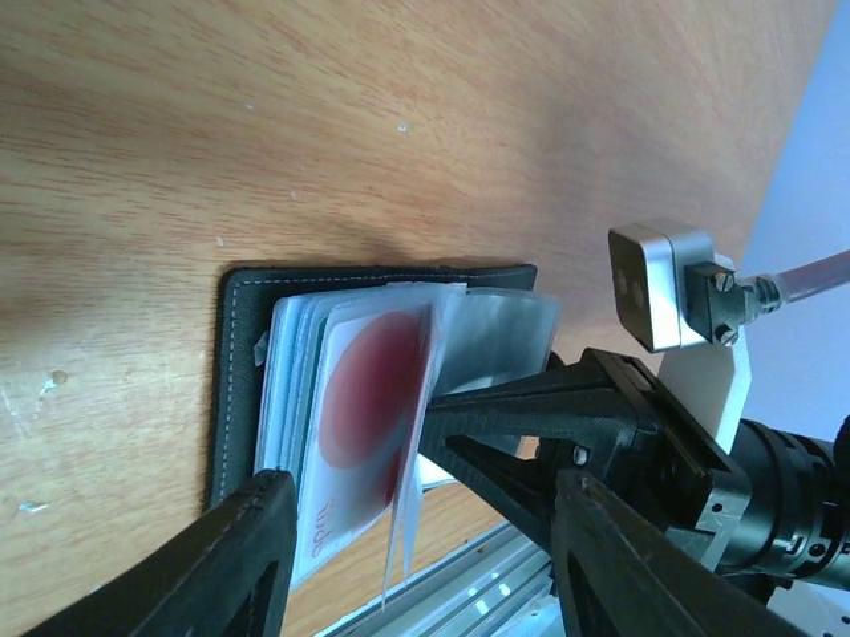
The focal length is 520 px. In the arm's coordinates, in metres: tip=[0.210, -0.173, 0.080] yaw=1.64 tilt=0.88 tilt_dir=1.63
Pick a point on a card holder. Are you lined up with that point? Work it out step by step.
Card holder: pixel (249, 295)
Where the gripper would land, going straight down: (224, 368)
Error right in the picture ≈ 0.009 m
Error up in the picture ≈ 0.018 m
Picture right, in the arm's axes = (cos(yaw), sin(yaw)) = (cos(1.64), sin(1.64)) = (-0.069, 0.998)
Picture up, in the arm's axes = (-sin(yaw), cos(yaw)) = (-0.998, -0.069)
Move = error right · picture right + error up · picture up = 0.009 · (-0.069, 0.998) + 0.018 · (-0.998, -0.069) = (-0.019, 0.008) m
New position = tip + move = (0.210, -0.173) + (-0.019, 0.008) = (0.191, -0.165) m
Length of the move = √((-0.019)² + 0.008²) = 0.021 m
Lined up (within 0.02 m)? 0.021 ≥ 0.02, so no
